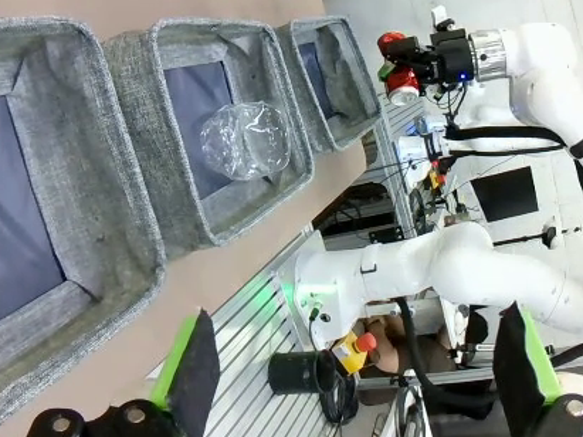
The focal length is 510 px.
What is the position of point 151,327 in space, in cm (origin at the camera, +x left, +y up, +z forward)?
(14.0, -10.8, 49.2)

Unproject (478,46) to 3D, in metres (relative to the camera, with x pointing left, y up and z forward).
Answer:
(-0.294, 0.272, 0.743)

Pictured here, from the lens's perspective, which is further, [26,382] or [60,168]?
[60,168]

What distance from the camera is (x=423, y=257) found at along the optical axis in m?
0.950

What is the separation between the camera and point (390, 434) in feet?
3.729

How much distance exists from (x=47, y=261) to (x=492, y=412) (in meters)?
3.795

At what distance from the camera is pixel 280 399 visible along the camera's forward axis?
3.092 ft

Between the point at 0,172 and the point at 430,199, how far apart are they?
7.158ft

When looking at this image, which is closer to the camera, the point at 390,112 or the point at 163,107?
the point at 163,107

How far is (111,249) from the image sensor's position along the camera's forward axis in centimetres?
41.7

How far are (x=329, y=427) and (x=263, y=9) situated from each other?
88.8 cm

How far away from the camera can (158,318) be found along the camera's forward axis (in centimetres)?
50.3

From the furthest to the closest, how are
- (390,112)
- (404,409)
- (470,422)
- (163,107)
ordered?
(470,422)
(390,112)
(404,409)
(163,107)

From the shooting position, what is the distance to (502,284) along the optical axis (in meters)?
0.847

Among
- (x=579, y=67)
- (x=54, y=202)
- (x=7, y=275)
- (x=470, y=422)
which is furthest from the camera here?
(x=470, y=422)

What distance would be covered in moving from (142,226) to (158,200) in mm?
82

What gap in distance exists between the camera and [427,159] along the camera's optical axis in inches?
80.89

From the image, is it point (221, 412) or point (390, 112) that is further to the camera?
point (390, 112)

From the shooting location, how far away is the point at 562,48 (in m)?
0.701

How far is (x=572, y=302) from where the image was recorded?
806 millimetres

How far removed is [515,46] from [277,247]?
1.588ft

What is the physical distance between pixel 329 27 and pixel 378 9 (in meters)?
2.825

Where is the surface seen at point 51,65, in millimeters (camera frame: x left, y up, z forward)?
(195, 119, 371)
